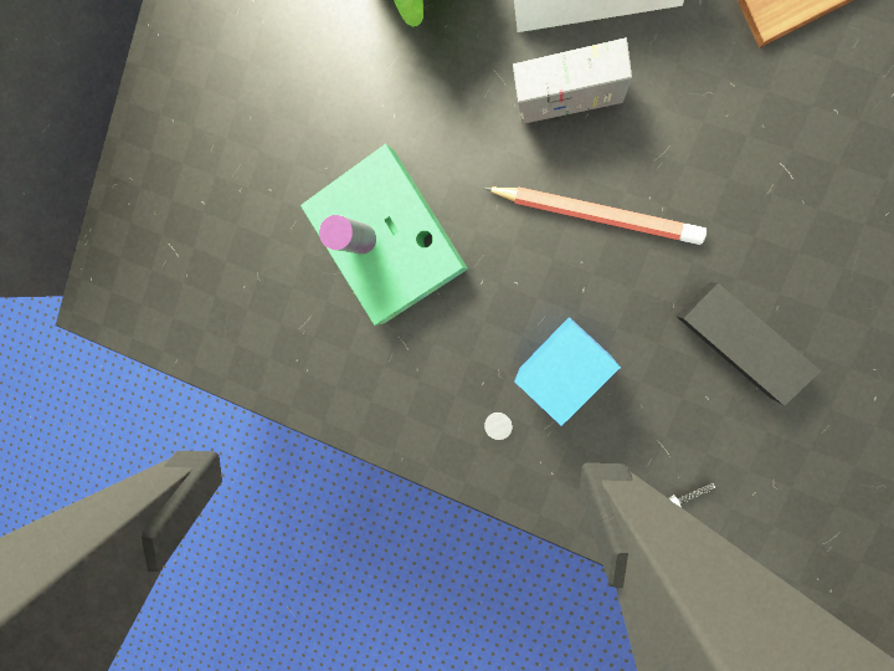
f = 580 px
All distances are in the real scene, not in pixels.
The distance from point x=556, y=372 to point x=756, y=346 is 13 cm.
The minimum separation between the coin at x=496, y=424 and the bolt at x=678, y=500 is 11 cm.
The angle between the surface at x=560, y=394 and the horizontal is 0°.
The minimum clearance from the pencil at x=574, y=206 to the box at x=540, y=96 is 4 cm.
